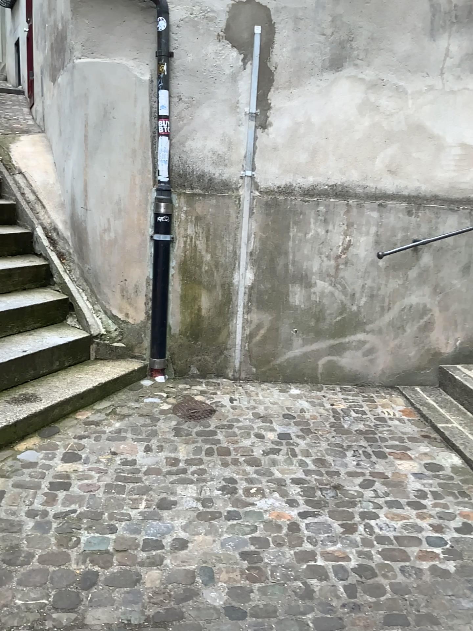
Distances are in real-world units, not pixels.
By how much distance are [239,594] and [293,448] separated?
103 cm

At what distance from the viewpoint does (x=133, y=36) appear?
10.9 feet

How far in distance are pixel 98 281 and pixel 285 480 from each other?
1.95 metres

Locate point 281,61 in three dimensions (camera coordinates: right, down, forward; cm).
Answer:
(29, -160, 341)

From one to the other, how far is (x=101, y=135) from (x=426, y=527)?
295cm

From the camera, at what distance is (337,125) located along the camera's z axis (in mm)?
3506

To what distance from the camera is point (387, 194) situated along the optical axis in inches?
141

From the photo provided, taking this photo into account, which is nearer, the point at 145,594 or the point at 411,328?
the point at 145,594

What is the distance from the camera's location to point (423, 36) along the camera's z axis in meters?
3.44

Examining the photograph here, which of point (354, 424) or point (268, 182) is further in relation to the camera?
point (268, 182)

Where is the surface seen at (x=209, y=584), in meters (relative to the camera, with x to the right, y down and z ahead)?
(-0.10, 1.02, 1.95)

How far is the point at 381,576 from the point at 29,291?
2838mm

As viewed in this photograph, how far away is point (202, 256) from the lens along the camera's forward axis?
355cm

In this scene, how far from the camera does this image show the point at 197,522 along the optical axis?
2.25 meters

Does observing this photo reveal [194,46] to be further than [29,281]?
No

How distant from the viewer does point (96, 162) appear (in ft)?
11.5

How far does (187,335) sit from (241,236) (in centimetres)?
77

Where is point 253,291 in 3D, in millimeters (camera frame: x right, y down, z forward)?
(124, -121, 3605)

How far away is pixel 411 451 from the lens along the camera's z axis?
9.55 ft

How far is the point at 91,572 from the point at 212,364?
1833 millimetres

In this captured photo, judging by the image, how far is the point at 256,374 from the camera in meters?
3.68

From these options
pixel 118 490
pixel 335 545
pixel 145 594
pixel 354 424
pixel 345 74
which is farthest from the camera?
pixel 345 74

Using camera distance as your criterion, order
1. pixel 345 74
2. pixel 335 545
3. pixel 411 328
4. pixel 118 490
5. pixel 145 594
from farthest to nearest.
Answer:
1. pixel 411 328
2. pixel 345 74
3. pixel 118 490
4. pixel 335 545
5. pixel 145 594
